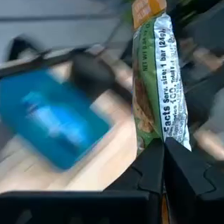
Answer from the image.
What depth does the camera see the green-and-silver granola bar @ (x=160, y=72) at? [centimeters] Digits only.
10.4
What's the distance from my viewpoint to the spot at pixel (x=65, y=72)? [centimeters] Digits only.
60.9
what is distance of the spot at pixel (x=178, y=196) to the camera
[centimeters] Digits only.
7.7
Camera-to-spot at pixel (x=148, y=163) range? [centimeters] Digits only.
7.6
When you look at this photo, can you tell me which of the two, the spot at pixel (x=180, y=116) or the spot at pixel (x=109, y=208), is positioned farther away from the camera that took it?
spot at pixel (x=180, y=116)
Can you tell how far the spot at pixel (x=222, y=121) is from the camera? [centimeters] Digits only.
293.5
How far away from the viewer does the spot at pixel (x=94, y=43) sit? [centimeters] Digits only.
289.3
